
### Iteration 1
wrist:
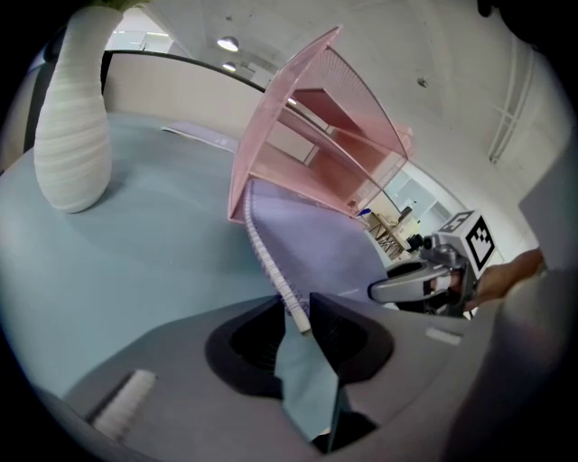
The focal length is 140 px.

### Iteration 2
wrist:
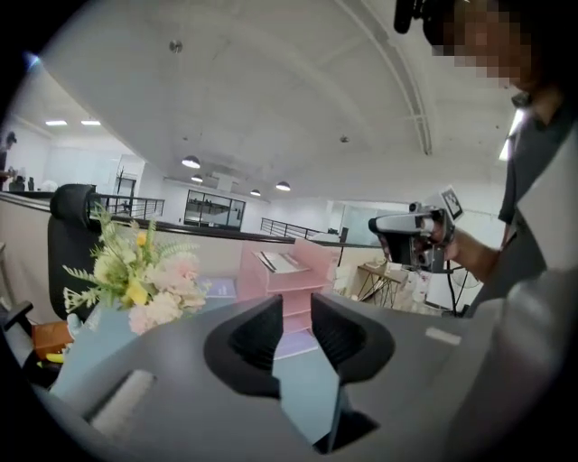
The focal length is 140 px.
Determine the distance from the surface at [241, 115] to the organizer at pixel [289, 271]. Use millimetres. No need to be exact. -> 3802
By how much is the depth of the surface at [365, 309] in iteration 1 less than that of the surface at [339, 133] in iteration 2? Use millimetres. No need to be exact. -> 2815
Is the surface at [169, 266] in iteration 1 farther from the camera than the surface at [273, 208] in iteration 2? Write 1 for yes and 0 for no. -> 0
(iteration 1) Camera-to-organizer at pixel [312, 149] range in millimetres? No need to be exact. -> 452
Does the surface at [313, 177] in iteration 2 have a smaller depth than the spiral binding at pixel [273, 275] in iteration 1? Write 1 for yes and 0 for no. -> 0
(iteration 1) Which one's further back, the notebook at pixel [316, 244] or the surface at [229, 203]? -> surface at [229, 203]
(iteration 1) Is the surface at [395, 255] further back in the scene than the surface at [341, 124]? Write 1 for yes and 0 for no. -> 1
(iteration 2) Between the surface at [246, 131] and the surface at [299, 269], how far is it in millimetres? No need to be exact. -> 4185
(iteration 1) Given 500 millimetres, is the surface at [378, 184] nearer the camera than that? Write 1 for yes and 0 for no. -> 1
